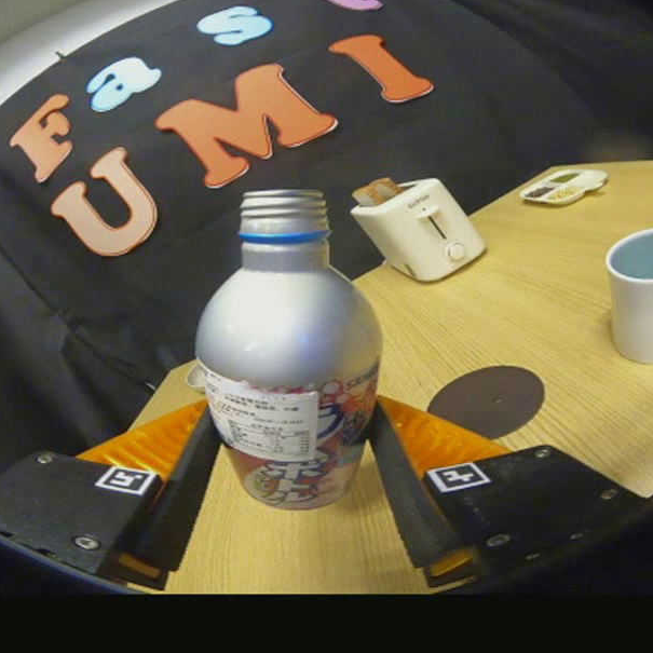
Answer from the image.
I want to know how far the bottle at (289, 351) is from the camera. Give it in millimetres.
The depth is 93 millimetres.
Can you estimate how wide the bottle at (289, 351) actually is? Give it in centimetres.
6 centimetres wide.
